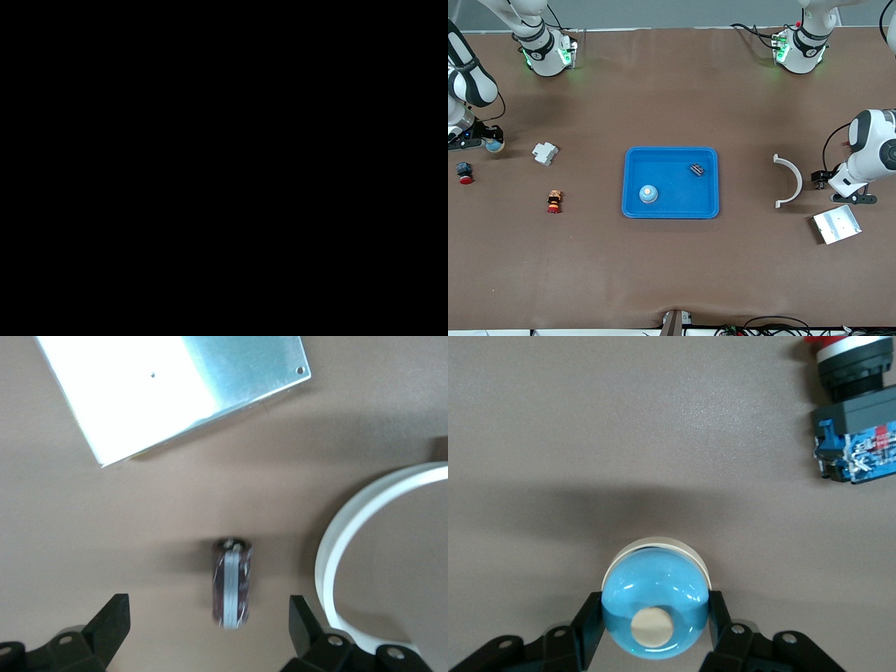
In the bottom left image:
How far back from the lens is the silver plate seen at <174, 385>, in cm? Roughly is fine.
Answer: 15 centimeters
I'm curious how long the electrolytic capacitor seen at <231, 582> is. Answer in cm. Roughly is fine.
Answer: 7 centimeters
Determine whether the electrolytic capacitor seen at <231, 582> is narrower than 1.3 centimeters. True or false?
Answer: false
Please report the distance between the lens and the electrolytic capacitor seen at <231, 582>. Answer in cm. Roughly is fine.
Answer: 19 centimeters
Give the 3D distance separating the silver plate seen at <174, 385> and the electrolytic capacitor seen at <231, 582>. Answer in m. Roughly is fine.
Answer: 0.13 meters
